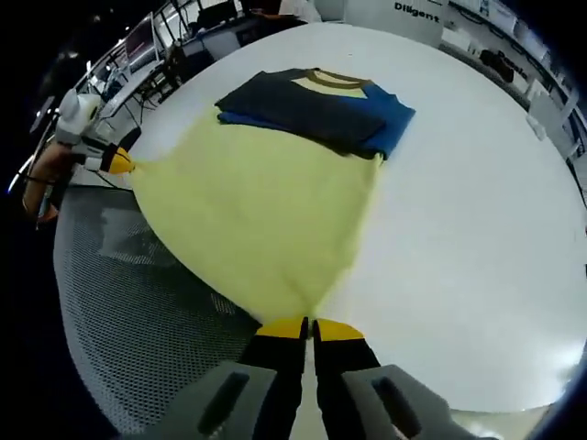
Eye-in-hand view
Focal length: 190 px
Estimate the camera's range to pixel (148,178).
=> Approximately 26.1 cm.
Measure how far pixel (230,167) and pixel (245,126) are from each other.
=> About 8.4 cm, straight-line.
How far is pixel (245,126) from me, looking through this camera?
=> Around 27.1 cm.
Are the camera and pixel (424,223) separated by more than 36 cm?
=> nope
